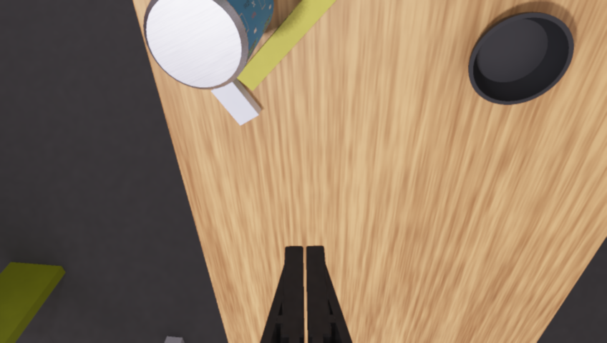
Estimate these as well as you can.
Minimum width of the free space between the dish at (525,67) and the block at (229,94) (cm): 21
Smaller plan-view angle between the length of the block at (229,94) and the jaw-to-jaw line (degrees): 57
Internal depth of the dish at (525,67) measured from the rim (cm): 2
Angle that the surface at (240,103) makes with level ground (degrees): 0
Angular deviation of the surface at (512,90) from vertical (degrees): 22
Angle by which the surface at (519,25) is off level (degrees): 0
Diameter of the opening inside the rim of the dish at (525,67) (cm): 7
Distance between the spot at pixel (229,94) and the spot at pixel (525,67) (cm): 28
